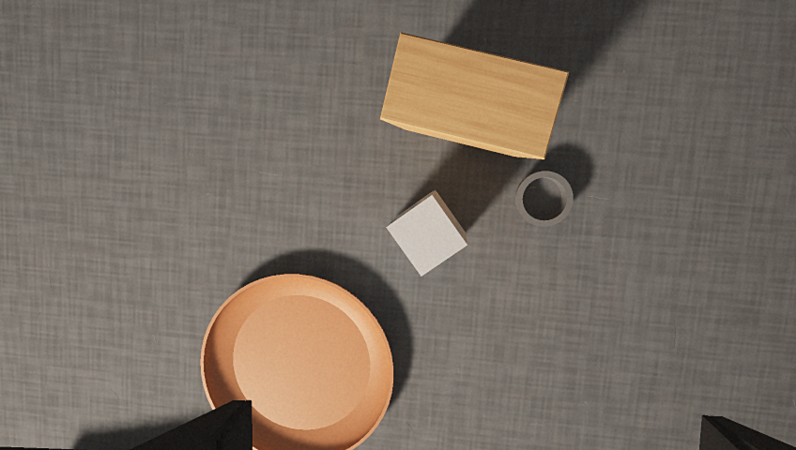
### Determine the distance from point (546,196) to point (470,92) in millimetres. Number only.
170

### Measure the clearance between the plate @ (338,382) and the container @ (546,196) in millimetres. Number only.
133

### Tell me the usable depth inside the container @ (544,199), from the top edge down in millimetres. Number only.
17

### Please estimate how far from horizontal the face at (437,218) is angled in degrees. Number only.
0

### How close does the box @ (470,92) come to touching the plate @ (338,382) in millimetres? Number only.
127

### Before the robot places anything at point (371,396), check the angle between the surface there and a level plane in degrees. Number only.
24

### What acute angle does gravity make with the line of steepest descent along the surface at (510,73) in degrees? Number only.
90

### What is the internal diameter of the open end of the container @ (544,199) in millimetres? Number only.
31

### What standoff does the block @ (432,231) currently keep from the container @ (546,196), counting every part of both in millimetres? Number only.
42

